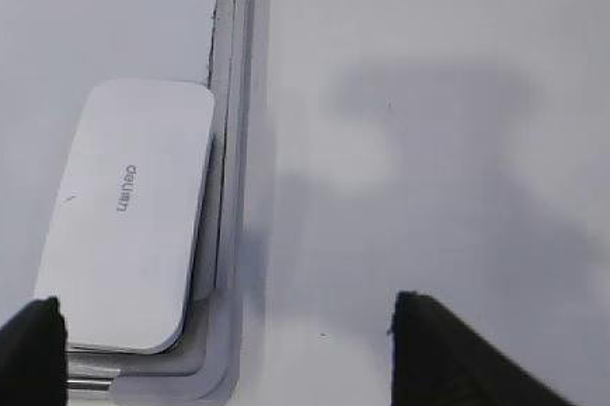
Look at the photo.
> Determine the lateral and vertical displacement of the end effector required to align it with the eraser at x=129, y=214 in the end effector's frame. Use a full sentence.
The in-plane displacement from the gripper axis to the eraser at x=129, y=214 amounts to 3.7 centimetres to the left and 5.3 centimetres down.
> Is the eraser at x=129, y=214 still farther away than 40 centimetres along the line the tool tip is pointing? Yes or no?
no
